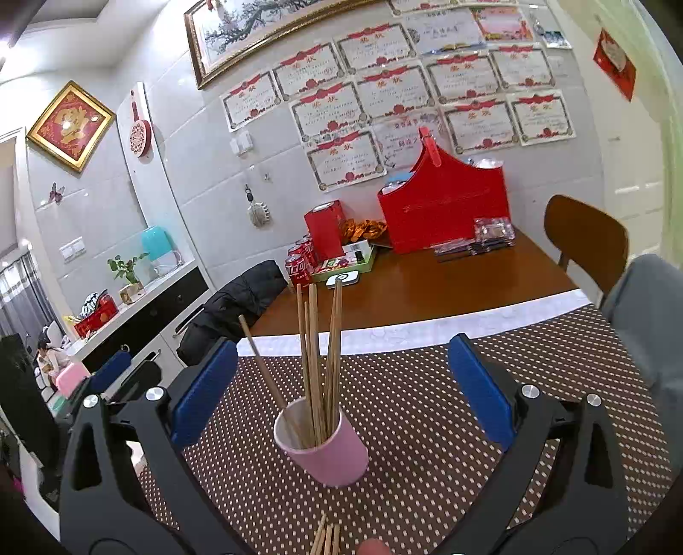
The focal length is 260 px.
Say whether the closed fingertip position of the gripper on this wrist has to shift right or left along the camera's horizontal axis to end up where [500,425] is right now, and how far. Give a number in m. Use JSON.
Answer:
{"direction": "right", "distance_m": 0.049}

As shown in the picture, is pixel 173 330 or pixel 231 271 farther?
pixel 231 271

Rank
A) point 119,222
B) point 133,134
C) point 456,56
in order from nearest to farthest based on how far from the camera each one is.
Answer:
1. point 456,56
2. point 133,134
3. point 119,222

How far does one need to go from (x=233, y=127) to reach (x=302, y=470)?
1198 millimetres

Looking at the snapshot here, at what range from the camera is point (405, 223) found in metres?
0.797

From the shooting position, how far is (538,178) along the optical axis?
762mm

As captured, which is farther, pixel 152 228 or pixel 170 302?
pixel 152 228

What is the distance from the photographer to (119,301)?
0.948 metres

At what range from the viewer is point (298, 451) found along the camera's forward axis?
20.5 cm

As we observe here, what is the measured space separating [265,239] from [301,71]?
0.755 meters

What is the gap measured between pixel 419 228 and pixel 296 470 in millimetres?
712

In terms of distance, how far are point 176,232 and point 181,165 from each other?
380 mm

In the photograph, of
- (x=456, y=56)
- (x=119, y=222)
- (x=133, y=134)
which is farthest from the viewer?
(x=119, y=222)

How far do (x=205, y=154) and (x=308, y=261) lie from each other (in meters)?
0.766

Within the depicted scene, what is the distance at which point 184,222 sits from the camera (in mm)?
1258

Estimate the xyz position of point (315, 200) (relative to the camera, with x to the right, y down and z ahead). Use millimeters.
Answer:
(-108, -256, 1033)

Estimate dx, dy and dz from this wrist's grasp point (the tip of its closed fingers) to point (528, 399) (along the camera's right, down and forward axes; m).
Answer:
(0.057, 0.006, -0.070)

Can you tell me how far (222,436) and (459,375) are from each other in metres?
0.447

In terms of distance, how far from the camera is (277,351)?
55.3cm

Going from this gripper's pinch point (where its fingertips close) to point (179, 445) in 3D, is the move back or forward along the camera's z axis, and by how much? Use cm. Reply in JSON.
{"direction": "back", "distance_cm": 7.6}

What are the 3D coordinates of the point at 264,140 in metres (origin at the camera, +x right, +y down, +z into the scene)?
(-0.323, -0.509, 0.973)

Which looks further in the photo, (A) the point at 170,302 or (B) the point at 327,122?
(A) the point at 170,302

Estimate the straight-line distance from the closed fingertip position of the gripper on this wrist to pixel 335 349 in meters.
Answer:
0.131

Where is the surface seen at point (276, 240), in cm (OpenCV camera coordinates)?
(-29.8, -10.3, 116.1)

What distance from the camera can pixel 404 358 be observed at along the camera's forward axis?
0.418 m

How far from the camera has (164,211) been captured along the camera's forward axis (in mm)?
1237

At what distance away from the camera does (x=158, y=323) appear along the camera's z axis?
1.006 m
